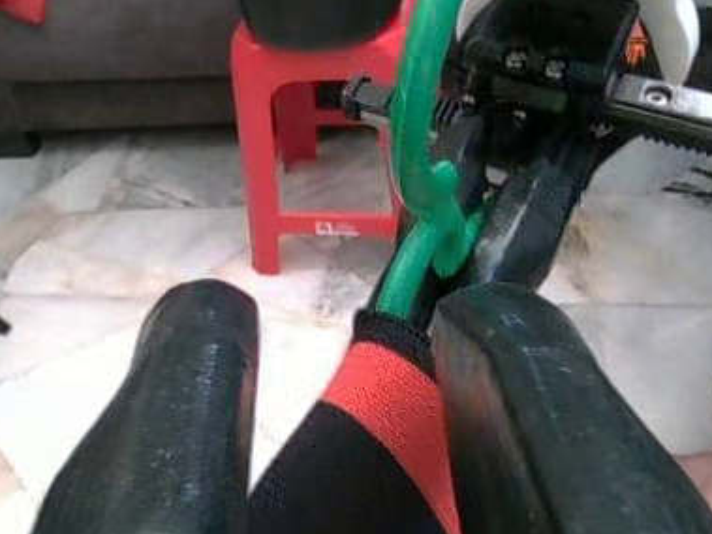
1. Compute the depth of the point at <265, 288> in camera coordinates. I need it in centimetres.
128.7 centimetres
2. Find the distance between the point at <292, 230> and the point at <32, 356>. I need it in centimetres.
47.5 centimetres
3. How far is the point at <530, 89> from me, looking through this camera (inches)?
7.9 inches
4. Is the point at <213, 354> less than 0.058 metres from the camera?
no
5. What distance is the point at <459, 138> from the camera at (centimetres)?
19.8 centimetres
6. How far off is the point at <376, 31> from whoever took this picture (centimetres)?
106.9 centimetres
